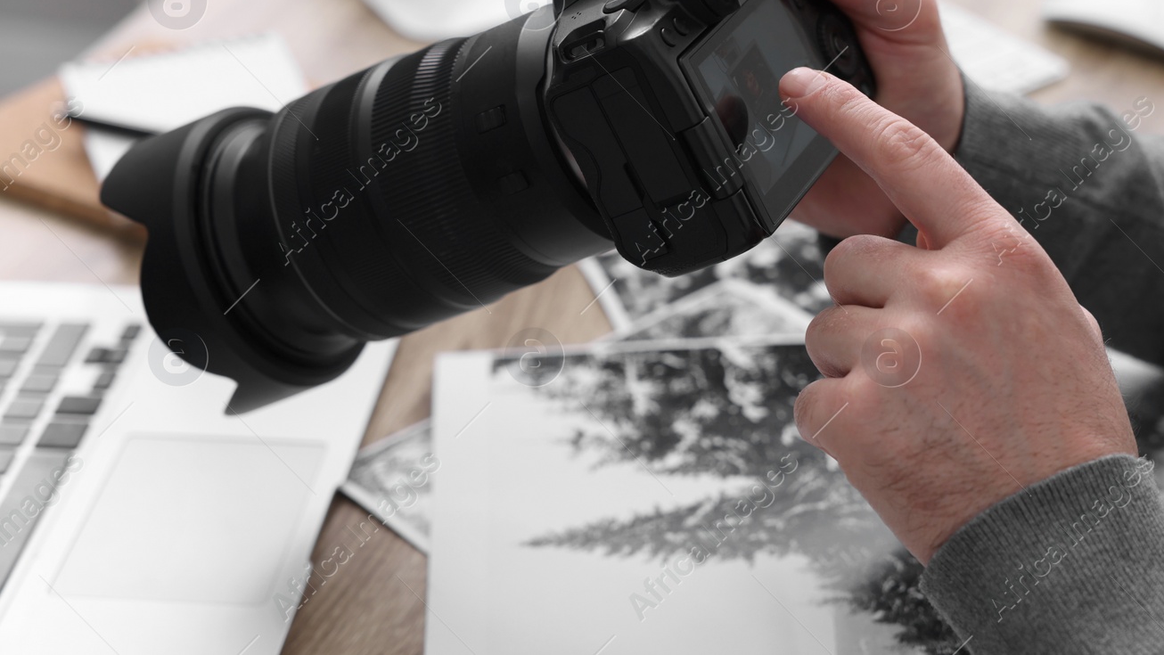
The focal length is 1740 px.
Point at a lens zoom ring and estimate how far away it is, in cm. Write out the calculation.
Position in the image: (439, 182)
Edges: (397, 62), (485, 298)
Size in pixels = √((485 - 397)² + (298 - 62)²) = 252 px
Actual size ≈ 8.8 cm
Distance from the camera = focal length · actual size / size in pixels = 1740 · 8.8 / 252 = 60.8 cm
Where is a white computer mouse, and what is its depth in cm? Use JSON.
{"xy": [1157, 18], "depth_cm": 87.0}
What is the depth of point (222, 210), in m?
0.622
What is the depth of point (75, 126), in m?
0.792
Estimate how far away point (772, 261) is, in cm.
75.8
